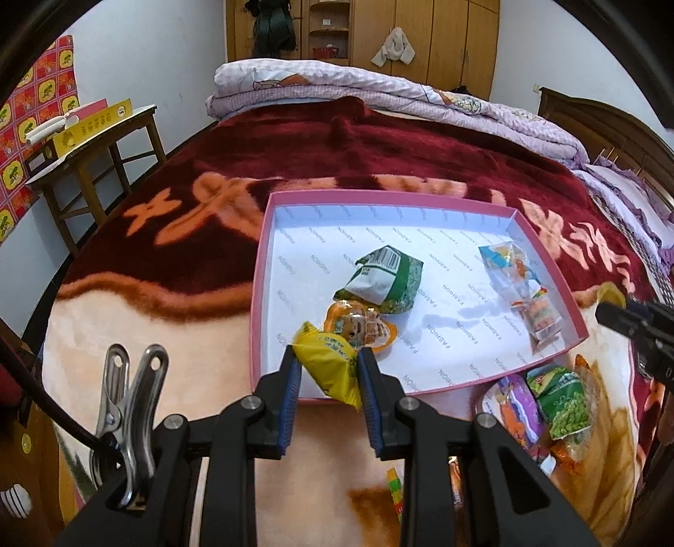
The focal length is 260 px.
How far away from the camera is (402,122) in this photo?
0.596 metres

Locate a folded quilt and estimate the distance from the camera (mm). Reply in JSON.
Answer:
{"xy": [379, 92], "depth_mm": 747}

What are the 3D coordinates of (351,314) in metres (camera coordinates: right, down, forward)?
(0.016, 0.017, 0.159)

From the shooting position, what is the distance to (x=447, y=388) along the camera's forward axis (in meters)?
0.122

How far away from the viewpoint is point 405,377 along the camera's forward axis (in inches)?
6.09

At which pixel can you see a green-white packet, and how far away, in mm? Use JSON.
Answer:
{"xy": [383, 277], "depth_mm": 160}

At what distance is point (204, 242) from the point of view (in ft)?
0.715

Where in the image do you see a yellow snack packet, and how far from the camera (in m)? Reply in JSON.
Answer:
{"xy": [331, 368], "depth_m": 0.105}

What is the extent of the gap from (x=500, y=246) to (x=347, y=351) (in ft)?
0.642

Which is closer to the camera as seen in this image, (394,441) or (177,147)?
(394,441)

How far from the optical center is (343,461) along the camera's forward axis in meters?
0.124

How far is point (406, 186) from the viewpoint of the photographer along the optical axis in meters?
0.262

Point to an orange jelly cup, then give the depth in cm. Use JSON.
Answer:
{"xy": [358, 326], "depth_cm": 15.6}

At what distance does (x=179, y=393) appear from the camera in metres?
0.142

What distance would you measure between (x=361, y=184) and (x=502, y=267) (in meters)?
0.166

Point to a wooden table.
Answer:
[92,139]

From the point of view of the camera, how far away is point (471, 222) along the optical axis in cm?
24.5

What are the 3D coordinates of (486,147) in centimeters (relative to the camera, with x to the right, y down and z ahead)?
(42.8, -37.3, 51.3)

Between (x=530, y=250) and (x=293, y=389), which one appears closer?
(x=293, y=389)

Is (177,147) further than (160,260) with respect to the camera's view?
Yes

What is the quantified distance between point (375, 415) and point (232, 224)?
8.41 inches

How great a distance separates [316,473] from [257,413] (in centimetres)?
8.2
